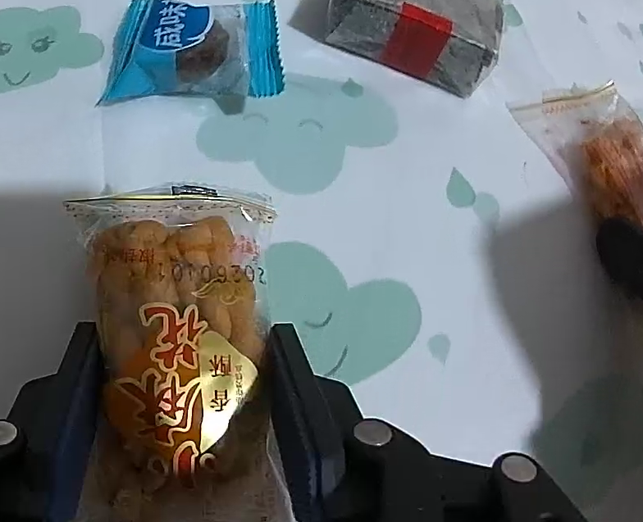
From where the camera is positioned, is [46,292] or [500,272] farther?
[500,272]

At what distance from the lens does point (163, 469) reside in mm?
93

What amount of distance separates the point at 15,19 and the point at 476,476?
0.19 metres

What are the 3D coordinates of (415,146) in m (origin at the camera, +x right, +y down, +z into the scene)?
(0.032, -0.037, 0.163)

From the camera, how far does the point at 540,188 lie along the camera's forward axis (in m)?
0.17

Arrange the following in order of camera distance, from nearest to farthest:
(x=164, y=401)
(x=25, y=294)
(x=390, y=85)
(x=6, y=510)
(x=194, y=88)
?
(x=6, y=510)
(x=164, y=401)
(x=25, y=294)
(x=194, y=88)
(x=390, y=85)

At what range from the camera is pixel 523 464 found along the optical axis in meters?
0.08

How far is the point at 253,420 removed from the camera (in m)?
0.10

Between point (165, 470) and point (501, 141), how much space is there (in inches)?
5.98

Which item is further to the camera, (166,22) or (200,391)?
(166,22)

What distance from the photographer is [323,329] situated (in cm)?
13.7

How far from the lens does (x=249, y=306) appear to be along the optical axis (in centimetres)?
11.1

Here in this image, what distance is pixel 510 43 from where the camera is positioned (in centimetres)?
19.3

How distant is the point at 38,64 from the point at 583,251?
0.20 metres

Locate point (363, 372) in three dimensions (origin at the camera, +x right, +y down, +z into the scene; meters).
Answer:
(0.012, 0.030, 0.137)

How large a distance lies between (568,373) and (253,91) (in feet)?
0.44

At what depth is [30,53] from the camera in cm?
13.9

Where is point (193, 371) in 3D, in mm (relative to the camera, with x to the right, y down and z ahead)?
(-25, 23, 99)

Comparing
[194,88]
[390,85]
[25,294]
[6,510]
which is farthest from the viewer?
[390,85]

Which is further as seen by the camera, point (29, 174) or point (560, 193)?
point (560, 193)

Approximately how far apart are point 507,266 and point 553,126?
2.67 inches

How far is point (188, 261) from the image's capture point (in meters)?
0.11
